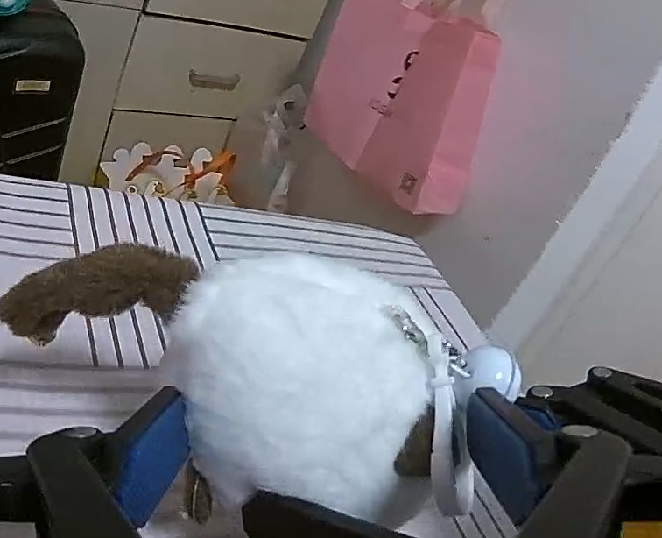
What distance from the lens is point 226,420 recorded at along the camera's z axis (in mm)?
136

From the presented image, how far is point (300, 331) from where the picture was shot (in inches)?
5.61

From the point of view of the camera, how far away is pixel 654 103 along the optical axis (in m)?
0.68

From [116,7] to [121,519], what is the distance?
1.03m

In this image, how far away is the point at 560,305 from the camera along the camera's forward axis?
0.88 meters

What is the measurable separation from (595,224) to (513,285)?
0.436ft

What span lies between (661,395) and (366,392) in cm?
10.1

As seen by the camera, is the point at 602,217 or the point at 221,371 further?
the point at 602,217

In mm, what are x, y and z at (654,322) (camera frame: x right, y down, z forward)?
(561, 96, 1033)

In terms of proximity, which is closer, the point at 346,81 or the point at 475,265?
the point at 475,265

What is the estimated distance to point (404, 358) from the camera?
14.7 cm

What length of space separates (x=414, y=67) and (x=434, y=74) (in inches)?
1.90

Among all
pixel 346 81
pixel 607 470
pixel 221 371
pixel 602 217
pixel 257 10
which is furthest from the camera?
pixel 257 10

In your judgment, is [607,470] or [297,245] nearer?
[607,470]

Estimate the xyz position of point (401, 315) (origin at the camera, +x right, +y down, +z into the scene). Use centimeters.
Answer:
(1.7, 1.1, 15.3)

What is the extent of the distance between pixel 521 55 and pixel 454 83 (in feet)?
0.34

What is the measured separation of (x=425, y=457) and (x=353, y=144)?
0.85m

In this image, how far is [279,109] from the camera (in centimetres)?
117.6

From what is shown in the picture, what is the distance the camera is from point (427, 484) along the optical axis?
146mm

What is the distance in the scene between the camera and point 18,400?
0.661ft

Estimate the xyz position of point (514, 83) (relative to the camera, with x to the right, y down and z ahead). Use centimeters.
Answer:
(24.3, -24.4, 81.6)

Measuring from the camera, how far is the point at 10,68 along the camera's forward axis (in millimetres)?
704

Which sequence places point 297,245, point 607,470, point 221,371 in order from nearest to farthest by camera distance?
point 607,470, point 221,371, point 297,245
